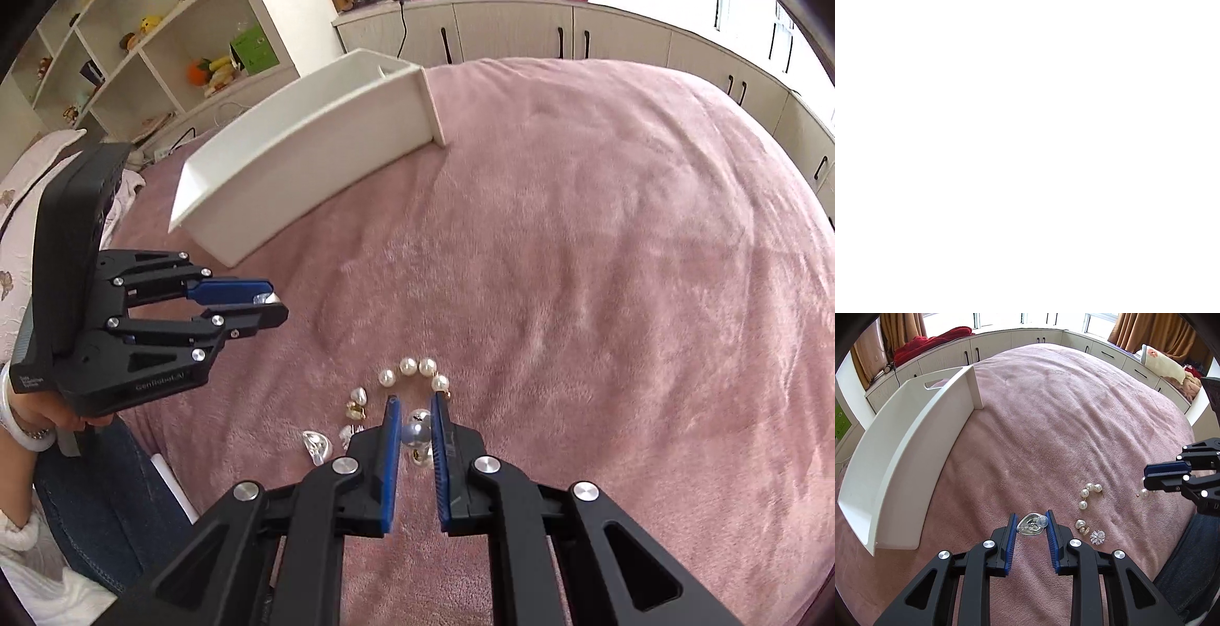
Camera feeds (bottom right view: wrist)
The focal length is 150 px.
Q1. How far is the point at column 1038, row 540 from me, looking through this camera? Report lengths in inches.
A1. 6.7 in.

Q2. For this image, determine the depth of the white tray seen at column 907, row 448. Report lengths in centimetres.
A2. The camera is 11.4 cm from the white tray seen at column 907, row 448.

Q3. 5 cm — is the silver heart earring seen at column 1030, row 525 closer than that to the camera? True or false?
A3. false

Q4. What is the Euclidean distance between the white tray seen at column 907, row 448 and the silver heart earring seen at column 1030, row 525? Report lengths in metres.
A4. Looks like 0.147 m.

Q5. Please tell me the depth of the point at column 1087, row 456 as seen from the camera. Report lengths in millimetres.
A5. The depth is 220 mm.

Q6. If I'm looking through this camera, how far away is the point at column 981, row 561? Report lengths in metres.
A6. It's about 0.064 m away.

